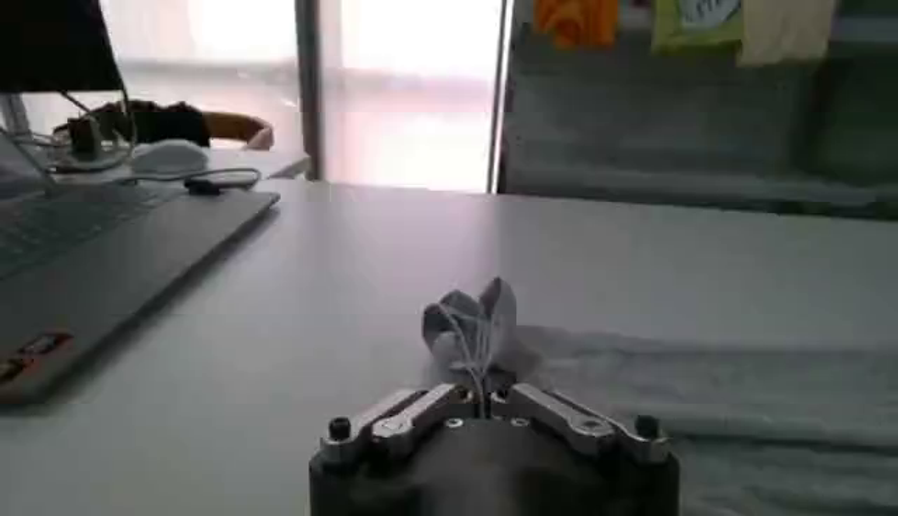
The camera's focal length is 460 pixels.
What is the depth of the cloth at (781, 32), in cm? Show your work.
Physical size ~ 18.3 cm
Endpoints: (744, 32), (829, 32)
Size in the image = 829 - 744 = 85 px
Distance from the camera = focal length * physical size / size in the image = 460 * 18.3 / 85 = 99.0 cm
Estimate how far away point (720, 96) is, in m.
1.392
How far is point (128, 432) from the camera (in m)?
0.202
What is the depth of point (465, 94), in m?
1.635
